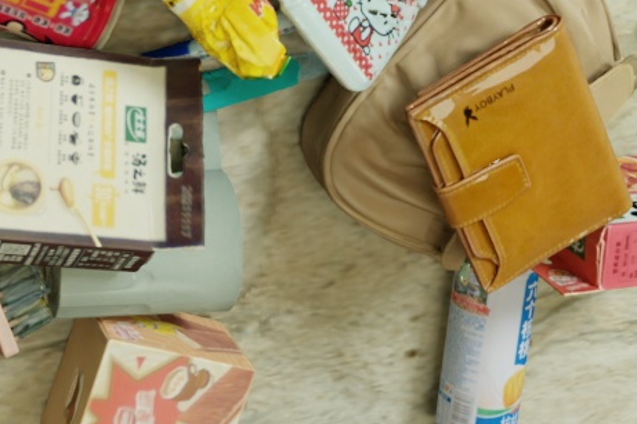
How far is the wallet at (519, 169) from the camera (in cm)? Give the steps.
Edges: (478, 55), (557, 252)
True size ≈ 11.9 cm
Size in the image = √((557 − 478)² + (252 − 55)²) = 212 px
Focal length ≈ 1270 px
Depth = focal length × true size / size in the image = 1270 × 11.9 / 212 = 71.3 cm
